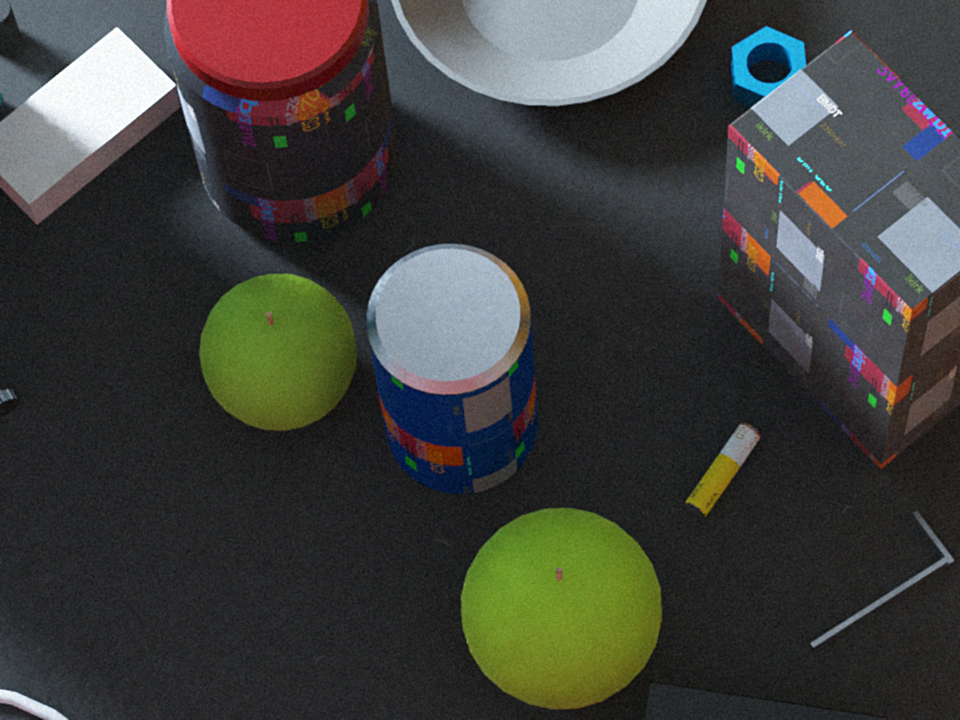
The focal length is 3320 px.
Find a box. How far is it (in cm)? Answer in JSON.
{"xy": [849, 245], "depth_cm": 128.1}
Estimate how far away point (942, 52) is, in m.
1.502
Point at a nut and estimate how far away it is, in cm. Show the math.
Location: (762, 51)
Edges: (733, 84), (792, 38)
Apparent span = √((792 − 733)² + (84 − 38)²) = 75 px
Physical span ≈ 3.5 cm
Distance = focal length × physical span ÷ apparent span = 3320 × 3.5 ÷ 75 = 154.9 cm
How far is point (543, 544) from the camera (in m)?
1.340
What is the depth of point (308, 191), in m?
1.427
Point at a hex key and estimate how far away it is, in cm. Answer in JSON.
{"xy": [895, 591], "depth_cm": 139.9}
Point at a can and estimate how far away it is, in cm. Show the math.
Location: (454, 367)
Edges: (375, 374), (533, 363)
Apparent span = √((533 − 375)² + (374 − 363)²) = 158 px
Physical span ≈ 6.4 cm
Distance = focal length × physical span ÷ apparent span = 3320 × 6.4 ÷ 158 = 134.5 cm
